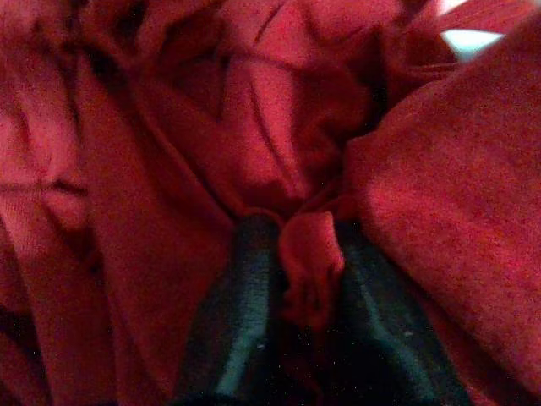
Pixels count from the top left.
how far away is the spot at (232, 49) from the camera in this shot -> 9.9 cm
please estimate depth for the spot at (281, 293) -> 6.5 cm
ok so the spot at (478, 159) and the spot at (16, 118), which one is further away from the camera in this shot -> The spot at (16, 118)
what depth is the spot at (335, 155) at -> 9.6 cm
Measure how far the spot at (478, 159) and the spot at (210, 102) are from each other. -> 7.2 cm
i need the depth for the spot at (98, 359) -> 8.1 cm
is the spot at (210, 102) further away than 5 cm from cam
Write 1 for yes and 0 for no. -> 1
